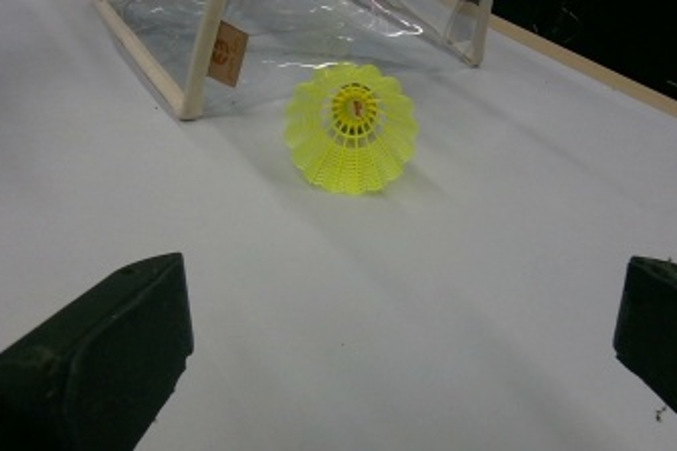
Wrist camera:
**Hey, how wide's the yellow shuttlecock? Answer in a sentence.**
The yellow shuttlecock has a width of 0.064 m.

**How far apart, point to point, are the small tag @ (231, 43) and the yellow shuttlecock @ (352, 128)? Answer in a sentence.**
The direct distance between the small tag @ (231, 43) and the yellow shuttlecock @ (352, 128) works out to 0.089 m.

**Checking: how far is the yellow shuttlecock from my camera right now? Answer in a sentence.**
The z-distance from the camera to the yellow shuttlecock is 0.222 m.

